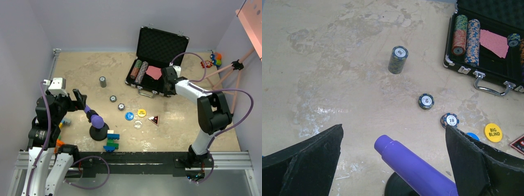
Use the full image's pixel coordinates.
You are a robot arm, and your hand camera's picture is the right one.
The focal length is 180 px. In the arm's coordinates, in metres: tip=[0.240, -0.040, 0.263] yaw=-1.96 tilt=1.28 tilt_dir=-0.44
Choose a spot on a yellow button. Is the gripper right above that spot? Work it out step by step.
Yellow button: at (494, 132)
Spot straight below the gripper: (384, 145)
Offset right in the image: about 0.297 m
Offset up in the image: about 0.075 m
Image right, in the arm's axes = (cos(yaw), sin(yaw)) = (cos(-1.96), sin(-1.96)) = (-0.379, -0.925)
Image up, in the arm's axes = (-sin(yaw), cos(yaw)) = (0.925, -0.379)
Move = offset right * image right + offset up * image up = 0.297 * (-0.379, -0.925) + 0.075 * (0.925, -0.379) = (-0.043, -0.303) m
New position = tip + move = (0.240, -0.040) + (-0.043, -0.303) = (0.197, -0.343) m
Distance to move = sqrt((-0.043)^2 + (-0.303)^2) = 0.306 m
Lined up (within 0.02 m)? 0.306 >= 0.02, so no
